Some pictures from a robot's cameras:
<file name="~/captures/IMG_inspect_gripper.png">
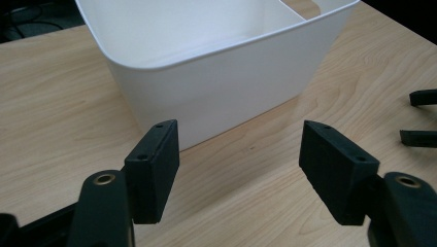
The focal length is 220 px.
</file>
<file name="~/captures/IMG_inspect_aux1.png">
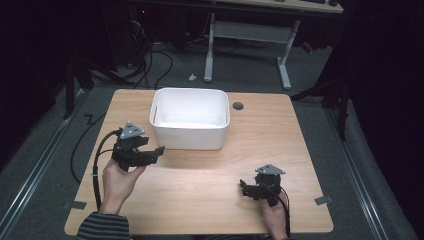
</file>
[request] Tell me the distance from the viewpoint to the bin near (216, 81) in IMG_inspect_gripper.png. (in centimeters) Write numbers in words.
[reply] Nineteen centimetres.
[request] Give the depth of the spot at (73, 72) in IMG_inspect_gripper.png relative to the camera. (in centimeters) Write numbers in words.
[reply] Thirty-three centimetres.
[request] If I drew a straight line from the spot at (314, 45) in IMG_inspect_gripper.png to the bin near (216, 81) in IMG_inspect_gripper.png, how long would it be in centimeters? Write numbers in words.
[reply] Twelve centimetres.
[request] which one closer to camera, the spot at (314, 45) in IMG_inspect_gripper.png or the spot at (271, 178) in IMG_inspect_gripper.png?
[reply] The spot at (314, 45) in IMG_inspect_gripper.png.
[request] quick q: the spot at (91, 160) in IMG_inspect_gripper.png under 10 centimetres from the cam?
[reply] No.
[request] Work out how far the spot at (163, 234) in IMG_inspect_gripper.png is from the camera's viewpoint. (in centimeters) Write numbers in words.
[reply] Twenty-three centimetres.
